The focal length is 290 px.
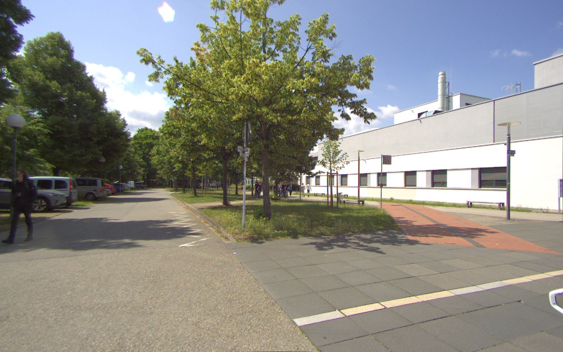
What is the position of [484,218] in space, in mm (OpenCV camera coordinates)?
(7870, 1532, 11295)

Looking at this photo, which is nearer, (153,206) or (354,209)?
(354,209)

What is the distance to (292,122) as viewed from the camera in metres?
9.68

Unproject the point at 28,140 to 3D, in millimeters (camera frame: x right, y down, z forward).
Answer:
(-21243, -2973, 24073)

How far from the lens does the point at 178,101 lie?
29.2 ft

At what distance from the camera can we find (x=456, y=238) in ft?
23.3

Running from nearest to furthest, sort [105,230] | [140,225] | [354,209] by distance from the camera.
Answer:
1. [105,230]
2. [140,225]
3. [354,209]

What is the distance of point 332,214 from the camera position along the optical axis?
39.0ft

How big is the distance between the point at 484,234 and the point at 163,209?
13.3 meters

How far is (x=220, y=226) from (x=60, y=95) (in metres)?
26.3

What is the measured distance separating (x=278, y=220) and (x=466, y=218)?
794 cm

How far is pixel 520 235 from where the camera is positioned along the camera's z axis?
7964 millimetres

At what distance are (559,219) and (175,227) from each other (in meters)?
14.3

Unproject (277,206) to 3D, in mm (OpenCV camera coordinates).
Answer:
(-316, 1446, 15609)

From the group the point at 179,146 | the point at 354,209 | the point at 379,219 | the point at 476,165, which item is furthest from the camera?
the point at 476,165

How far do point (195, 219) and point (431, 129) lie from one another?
2600 cm

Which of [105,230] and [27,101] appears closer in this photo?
[105,230]

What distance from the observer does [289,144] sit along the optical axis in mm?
10086

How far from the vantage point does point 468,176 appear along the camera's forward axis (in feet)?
74.6

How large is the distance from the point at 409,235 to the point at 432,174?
2117cm

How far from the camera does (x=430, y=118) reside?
93.6 ft

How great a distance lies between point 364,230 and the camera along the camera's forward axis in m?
7.96
